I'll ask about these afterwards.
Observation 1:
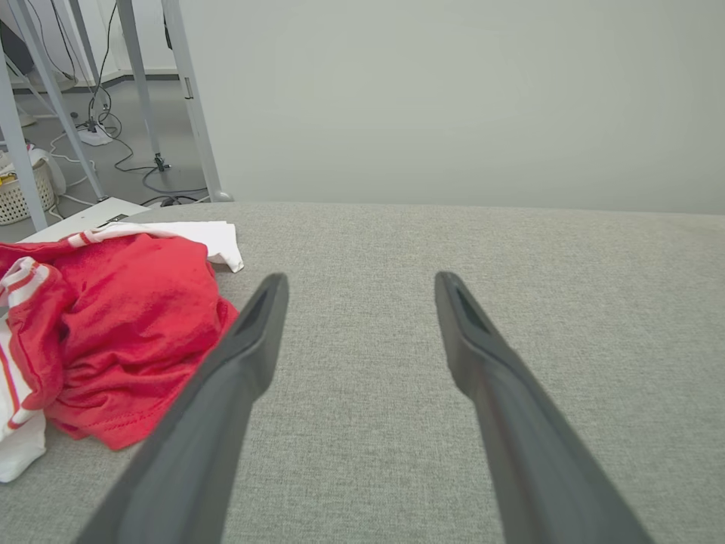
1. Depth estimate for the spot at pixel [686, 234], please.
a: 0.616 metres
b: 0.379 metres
b: 0.379 metres
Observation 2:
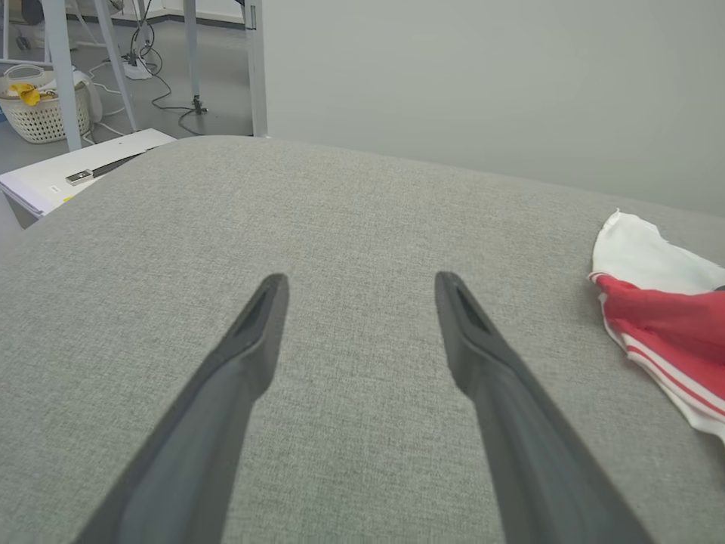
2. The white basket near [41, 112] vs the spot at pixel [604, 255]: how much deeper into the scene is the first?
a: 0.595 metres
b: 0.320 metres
a: 0.595 metres
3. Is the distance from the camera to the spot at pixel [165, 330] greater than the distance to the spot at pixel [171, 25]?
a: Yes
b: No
b: No
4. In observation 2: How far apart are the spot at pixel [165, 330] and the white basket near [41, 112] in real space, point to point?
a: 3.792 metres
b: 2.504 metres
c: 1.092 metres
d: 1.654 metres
c: 1.092 metres
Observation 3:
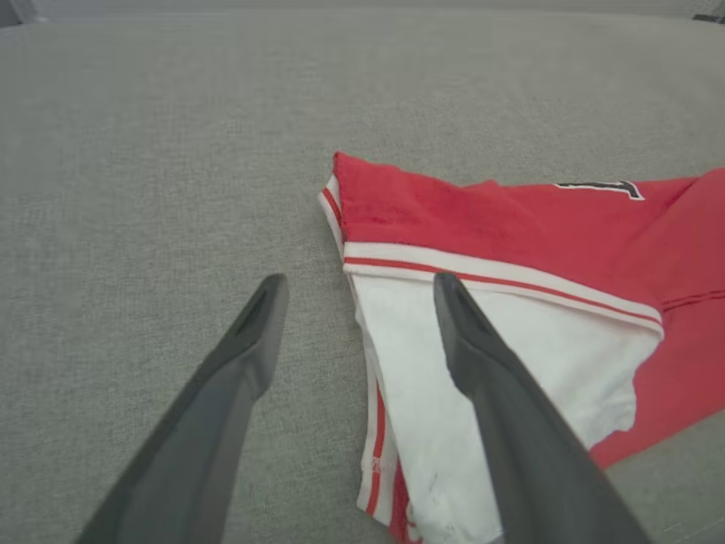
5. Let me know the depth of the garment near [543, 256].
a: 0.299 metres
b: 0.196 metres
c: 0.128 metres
b: 0.196 metres
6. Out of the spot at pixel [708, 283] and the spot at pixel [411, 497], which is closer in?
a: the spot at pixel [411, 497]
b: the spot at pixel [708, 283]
a: the spot at pixel [411, 497]
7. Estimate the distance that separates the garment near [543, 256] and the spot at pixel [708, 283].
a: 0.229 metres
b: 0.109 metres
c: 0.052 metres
b: 0.109 metres
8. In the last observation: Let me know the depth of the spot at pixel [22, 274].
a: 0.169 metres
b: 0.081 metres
a: 0.169 metres
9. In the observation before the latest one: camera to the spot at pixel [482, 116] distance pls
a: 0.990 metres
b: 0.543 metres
b: 0.543 metres
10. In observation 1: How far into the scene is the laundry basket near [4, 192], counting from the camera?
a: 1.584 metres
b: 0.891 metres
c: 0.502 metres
b: 0.891 metres
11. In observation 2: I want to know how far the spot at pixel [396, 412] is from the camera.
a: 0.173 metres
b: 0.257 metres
a: 0.173 metres
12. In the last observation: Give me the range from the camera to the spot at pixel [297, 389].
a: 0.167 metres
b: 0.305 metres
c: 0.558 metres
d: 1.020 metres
a: 0.167 metres
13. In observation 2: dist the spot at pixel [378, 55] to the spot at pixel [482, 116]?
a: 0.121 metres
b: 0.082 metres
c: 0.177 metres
c: 0.177 metres
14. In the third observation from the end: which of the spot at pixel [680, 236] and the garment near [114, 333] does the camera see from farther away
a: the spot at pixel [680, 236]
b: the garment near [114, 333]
a: the spot at pixel [680, 236]
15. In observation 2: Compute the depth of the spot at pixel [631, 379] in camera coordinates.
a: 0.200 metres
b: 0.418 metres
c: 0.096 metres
a: 0.200 metres
